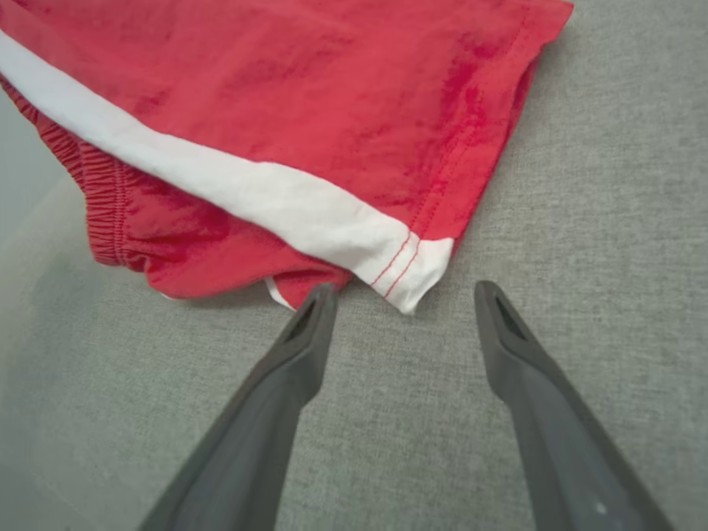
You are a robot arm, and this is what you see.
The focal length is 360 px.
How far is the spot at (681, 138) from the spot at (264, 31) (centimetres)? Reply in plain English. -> The distance of the spot at (681, 138) from the spot at (264, 31) is about 16.4cm.
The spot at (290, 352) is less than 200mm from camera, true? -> yes
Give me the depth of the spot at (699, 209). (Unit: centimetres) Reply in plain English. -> The spot at (699, 209) has a depth from the camera of 9.6cm.
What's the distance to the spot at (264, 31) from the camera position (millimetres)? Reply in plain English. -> The estimated depth of the spot at (264, 31) from the camera is 157mm.
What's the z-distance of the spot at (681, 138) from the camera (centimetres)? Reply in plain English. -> Measured from the camera, the spot at (681, 138) is 10.8cm away.
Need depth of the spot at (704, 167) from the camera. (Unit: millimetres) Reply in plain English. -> The camera sees the spot at (704, 167) at a depth of 101mm.
